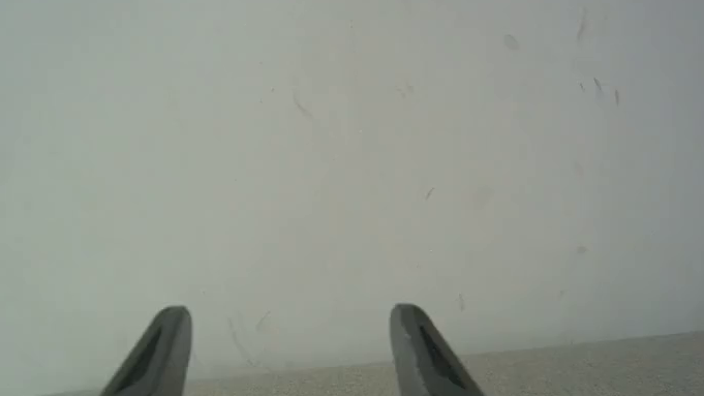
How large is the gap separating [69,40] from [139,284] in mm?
261

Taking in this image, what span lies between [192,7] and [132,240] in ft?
0.808

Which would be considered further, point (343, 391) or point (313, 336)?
point (313, 336)

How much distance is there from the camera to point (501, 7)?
0.485m

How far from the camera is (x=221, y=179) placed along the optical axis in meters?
0.519

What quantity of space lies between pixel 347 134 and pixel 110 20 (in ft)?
0.817

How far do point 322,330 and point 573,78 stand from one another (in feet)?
1.206

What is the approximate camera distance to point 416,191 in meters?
0.533

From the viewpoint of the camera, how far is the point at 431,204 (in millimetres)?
537

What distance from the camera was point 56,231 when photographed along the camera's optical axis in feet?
1.711

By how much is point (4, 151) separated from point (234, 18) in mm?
274

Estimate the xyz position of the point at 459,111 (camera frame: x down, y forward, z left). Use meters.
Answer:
(-0.083, 0.510, -0.103)

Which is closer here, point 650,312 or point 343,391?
point 343,391

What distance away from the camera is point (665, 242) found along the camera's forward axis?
1.809ft

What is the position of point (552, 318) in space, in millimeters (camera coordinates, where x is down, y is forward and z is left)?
(137, 578, -225)

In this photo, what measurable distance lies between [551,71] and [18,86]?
0.514 meters

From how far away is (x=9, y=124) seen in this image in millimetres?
488

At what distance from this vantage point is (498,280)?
0.565 metres

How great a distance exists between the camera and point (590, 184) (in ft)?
1.749

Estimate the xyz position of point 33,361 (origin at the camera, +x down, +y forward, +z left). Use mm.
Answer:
(197, 565, 386)
